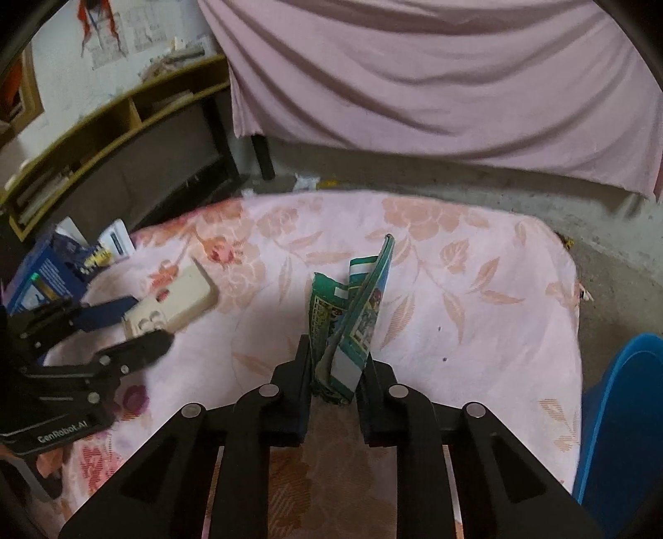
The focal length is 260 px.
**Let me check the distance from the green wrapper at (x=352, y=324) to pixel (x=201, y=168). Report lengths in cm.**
Just about 138.8 centimeters.

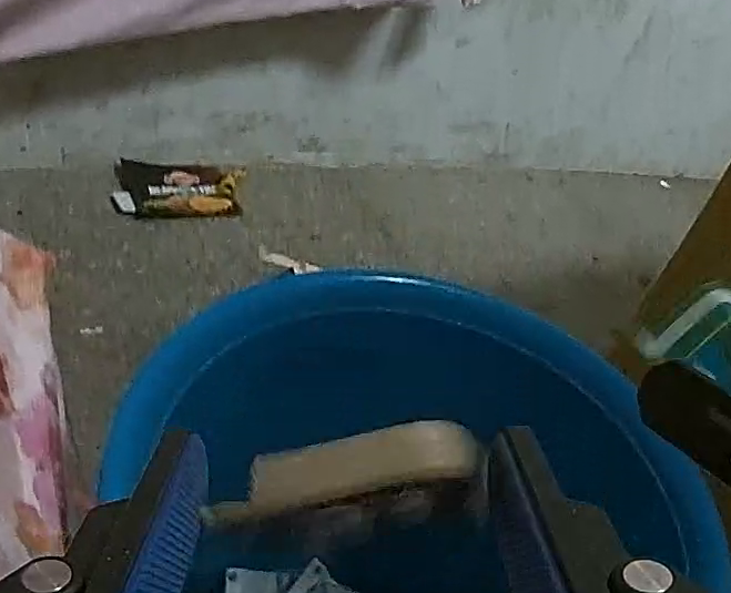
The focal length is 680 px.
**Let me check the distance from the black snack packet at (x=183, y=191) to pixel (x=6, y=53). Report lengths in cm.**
Just about 39.5 centimeters.

